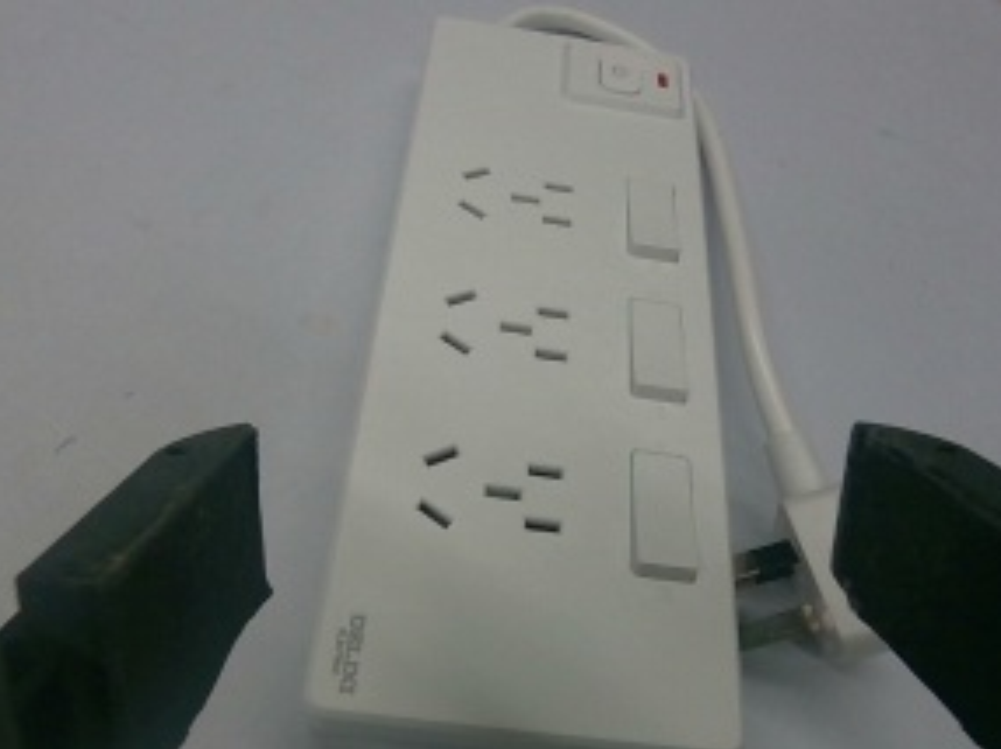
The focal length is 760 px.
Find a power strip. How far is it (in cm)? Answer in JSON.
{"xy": [526, 621], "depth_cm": 15.3}
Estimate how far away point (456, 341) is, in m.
0.184
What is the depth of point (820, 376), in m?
0.225
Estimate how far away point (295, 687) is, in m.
0.164
